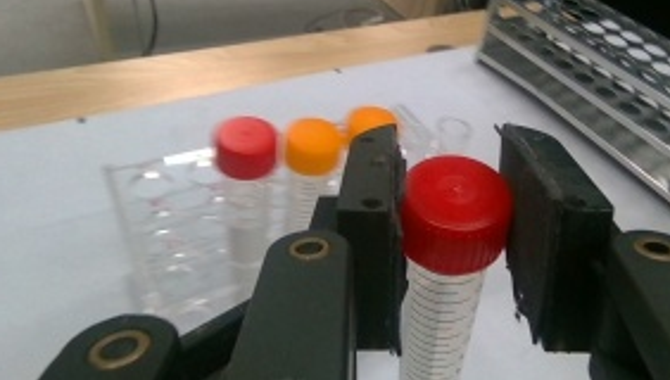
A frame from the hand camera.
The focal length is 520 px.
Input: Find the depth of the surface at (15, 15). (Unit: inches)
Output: Approximately 71.2 in.
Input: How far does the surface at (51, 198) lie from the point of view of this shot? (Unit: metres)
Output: 0.314 m, roughly.
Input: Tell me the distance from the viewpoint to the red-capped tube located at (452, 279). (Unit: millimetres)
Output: Close to 97 mm.
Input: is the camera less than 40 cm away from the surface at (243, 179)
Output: Yes
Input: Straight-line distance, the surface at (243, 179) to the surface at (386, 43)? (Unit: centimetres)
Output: Roughly 40.7 cm.
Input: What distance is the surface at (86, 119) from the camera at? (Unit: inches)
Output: Roughly 14.5 in.
